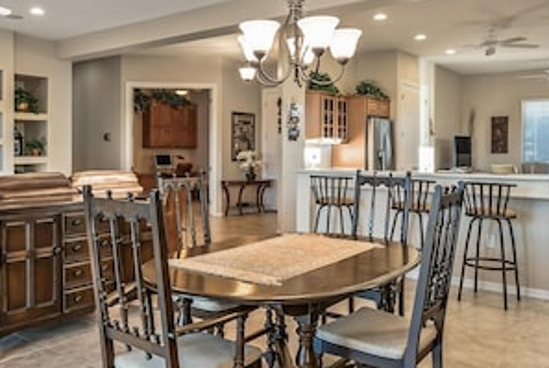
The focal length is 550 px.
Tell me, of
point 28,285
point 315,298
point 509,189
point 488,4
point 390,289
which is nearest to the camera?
point 315,298

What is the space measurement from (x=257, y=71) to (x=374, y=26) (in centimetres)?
424

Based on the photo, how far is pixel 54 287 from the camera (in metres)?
3.52

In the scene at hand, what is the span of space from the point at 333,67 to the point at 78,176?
4.48 metres

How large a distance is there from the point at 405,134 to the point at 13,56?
6.11 m

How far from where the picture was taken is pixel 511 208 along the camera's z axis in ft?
15.6

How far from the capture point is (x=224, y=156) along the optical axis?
9.82 m

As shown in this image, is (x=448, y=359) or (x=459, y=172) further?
(x=459, y=172)

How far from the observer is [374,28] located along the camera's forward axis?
710cm

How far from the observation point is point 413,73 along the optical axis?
9.21 metres

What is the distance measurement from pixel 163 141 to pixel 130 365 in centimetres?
848

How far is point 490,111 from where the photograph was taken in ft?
37.6

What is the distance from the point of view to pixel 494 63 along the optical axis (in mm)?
10062

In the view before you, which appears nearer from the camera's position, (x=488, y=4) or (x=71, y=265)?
(x=71, y=265)

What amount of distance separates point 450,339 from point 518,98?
886 centimetres

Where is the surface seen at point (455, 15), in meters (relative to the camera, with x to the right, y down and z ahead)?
(2.14, -2.01, 6.52)

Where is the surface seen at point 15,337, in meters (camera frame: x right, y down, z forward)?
(-1.70, 1.00, 3.56)

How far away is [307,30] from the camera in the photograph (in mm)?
2928

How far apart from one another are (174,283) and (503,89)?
10.8 metres

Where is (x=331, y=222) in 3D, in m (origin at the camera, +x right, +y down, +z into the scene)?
(0.55, 0.37, 5.44)

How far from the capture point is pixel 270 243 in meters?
2.90

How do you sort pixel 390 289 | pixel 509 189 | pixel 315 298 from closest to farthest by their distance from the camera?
pixel 315 298 < pixel 390 289 < pixel 509 189

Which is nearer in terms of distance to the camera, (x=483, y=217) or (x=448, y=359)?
(x=448, y=359)
